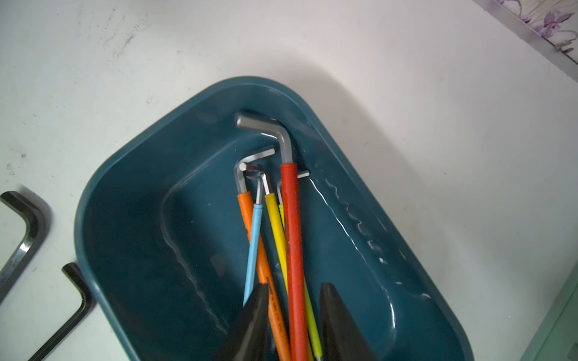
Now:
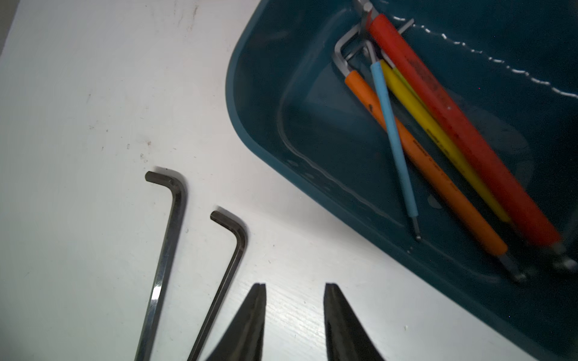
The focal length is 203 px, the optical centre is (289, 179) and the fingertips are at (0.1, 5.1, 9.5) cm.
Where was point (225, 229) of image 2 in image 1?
[74, 287]
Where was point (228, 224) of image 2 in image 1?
[78, 284]
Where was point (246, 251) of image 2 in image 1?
[90, 313]
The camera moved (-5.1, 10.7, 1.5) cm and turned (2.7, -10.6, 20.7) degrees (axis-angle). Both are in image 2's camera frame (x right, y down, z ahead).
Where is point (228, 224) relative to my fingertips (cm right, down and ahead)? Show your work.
Match in image 1: (78, 284)
Lens distortion: small
Corrected for the turn = (78, 284) rotated by (-2.7, 10.6, -20.7) degrees = (183, 336)
Parallax in y = 336 - 224 = 112 px
Pixels from centre = 336 - 179 = 157 px
Depth = (focal length × move down - pixels from centre × move ahead) / parallax = (203 × 10.7 - 157 × 1.5) / 112 = (2172.1 - 235.5) / 112 = 1936.6 / 112 = 17.3 cm
Right of the camera ≈ -5.2 cm
Down from the camera ≈ 3.5 cm
Offset = (right, down, depth) - fingertips = (-5.2, 3.5, 17.3) - (0.1, 5.1, 9.5) = (-5.3, -1.6, 7.8) cm
Between the fingers? no
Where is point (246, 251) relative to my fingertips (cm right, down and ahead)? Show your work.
Match in image 1: (90, 313)
Lens distortion: small
Corrected for the turn = (90, 313) rotated by (-2.7, 10.6, -20.7) degrees = (200, 360)
Parallax in y = 360 - 251 = 109 px
Pixels from centre = 360 - 179 = 181 px
Depth = (focal length × move down - pixels from centre × move ahead) / parallax = (203 × 10.7 - 181 × 1.5) / 109 = (2172.1 - 271.5) / 109 = 1900.6 / 109 = 17.4 cm
Right of the camera ≈ -3.7 cm
Down from the camera ≈ 5.8 cm
Offset = (right, down, depth) - fingertips = (-3.7, 5.8, 17.4) - (0.1, 5.1, 9.5) = (-3.8, 0.7, 7.9) cm
Between the fingers? no
